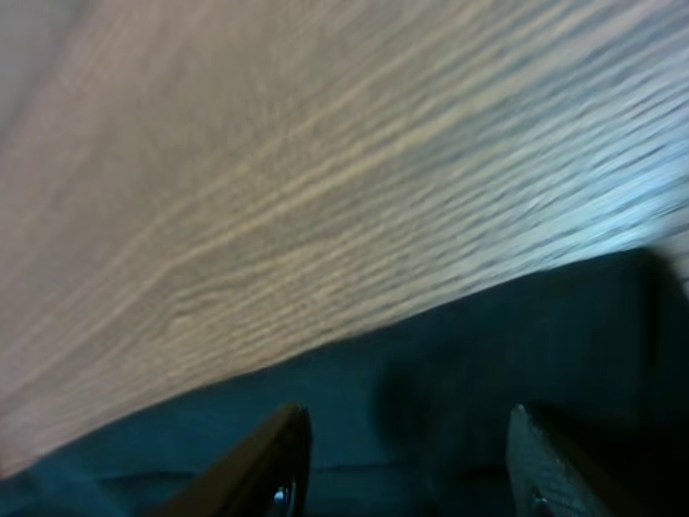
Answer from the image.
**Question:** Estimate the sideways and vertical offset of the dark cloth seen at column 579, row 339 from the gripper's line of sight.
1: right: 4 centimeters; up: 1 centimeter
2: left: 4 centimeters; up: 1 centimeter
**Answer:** 1

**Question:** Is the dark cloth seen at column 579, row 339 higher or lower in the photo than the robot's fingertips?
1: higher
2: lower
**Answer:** 1

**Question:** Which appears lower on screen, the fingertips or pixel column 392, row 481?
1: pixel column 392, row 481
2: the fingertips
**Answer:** 1

